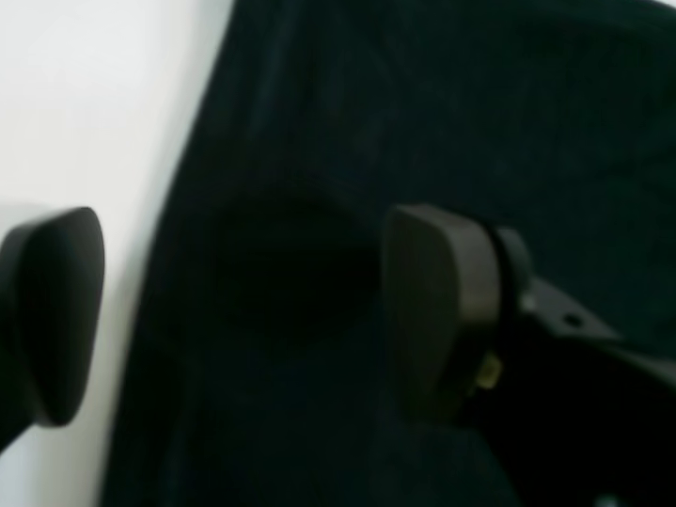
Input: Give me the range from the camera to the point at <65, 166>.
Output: Roughly 139 millimetres.
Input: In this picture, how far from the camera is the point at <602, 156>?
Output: Roughly 177 millimetres.
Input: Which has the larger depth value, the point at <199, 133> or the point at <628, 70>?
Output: The point at <628, 70>.
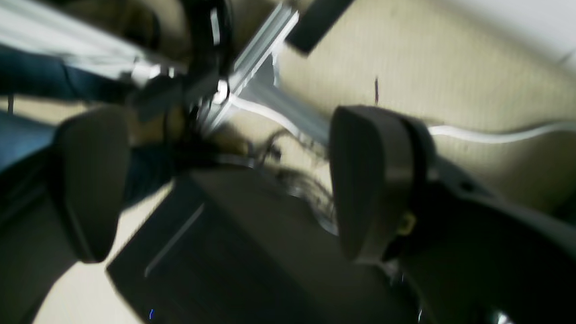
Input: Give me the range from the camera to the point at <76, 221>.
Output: Roughly 75 millimetres.
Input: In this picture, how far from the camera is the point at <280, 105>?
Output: Roughly 369 millimetres.
